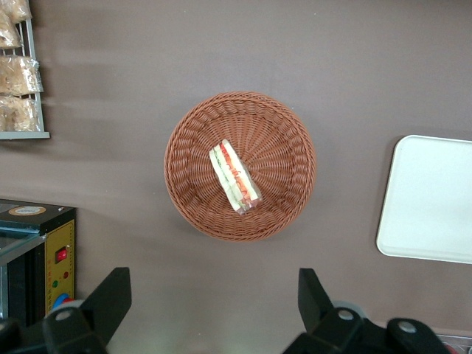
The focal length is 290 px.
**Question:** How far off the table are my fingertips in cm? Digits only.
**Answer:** 45

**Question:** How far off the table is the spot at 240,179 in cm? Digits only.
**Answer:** 10

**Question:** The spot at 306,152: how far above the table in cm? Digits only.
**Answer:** 6

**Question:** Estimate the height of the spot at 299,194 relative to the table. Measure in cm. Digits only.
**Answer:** 5

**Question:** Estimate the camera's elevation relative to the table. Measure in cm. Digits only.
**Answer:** 60

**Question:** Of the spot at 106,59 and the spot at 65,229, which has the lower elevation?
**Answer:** spot at 106,59

